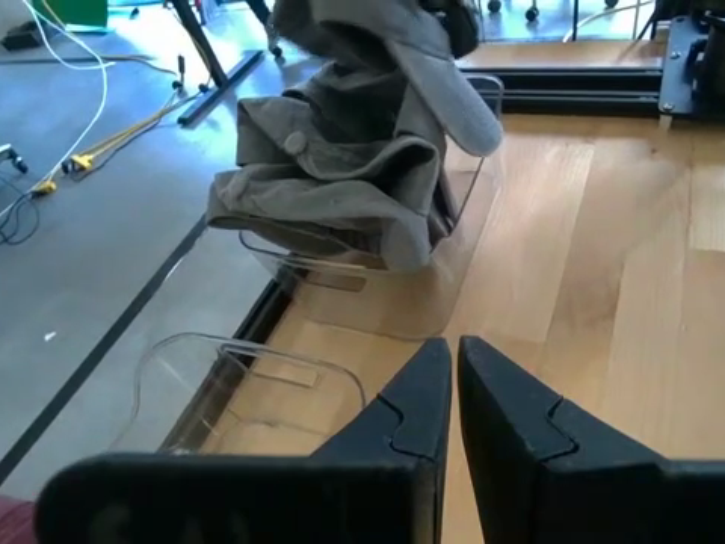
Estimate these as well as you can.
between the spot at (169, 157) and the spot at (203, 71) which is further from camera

the spot at (203, 71)

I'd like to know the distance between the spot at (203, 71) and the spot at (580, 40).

314.3 centimetres

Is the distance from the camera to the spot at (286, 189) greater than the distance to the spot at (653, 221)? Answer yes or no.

no

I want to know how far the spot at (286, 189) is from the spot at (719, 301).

34.1 centimetres

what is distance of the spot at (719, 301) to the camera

35.9 centimetres

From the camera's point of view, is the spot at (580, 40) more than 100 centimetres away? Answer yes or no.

no

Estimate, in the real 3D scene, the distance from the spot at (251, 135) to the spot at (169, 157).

253.3 centimetres

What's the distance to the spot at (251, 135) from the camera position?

39.1 centimetres

